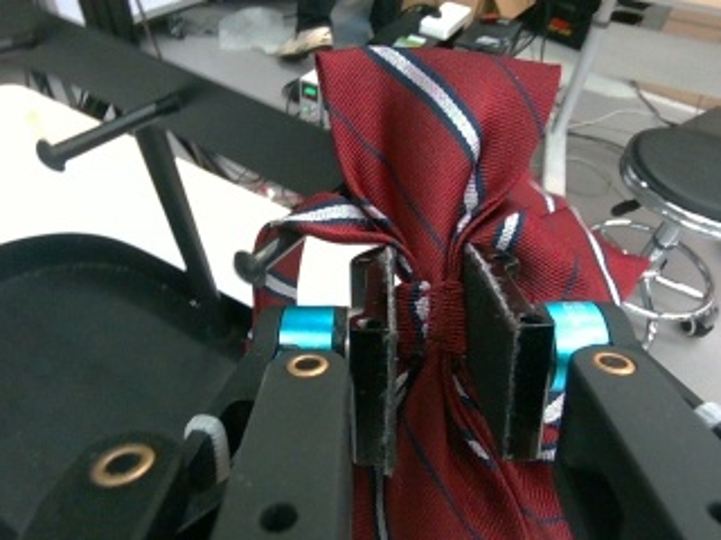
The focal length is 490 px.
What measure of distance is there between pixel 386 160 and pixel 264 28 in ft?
8.063

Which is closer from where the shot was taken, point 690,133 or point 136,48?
point 136,48

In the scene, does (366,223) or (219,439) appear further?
(366,223)

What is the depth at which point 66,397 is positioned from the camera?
27.4 cm

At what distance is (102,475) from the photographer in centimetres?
5.2

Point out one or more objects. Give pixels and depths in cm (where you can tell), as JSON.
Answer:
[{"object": "black rack", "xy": [183, 106], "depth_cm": 14.8}, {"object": "bunched red striped tie", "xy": [431, 124]}]

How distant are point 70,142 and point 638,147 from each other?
3.439ft

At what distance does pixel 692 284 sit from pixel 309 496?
1.433m

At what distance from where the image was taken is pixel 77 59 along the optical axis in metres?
0.162

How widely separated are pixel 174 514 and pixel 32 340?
0.988 ft

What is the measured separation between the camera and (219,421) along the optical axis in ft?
0.214

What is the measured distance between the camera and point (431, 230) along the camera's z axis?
9.9 centimetres

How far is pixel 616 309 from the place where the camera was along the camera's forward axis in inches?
3.11

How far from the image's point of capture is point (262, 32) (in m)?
2.245

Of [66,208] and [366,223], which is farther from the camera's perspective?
[66,208]

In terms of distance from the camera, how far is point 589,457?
0.062m

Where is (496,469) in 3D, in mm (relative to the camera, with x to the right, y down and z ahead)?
(26, 38, 93)

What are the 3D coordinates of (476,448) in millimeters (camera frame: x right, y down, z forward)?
(23, 35, 95)
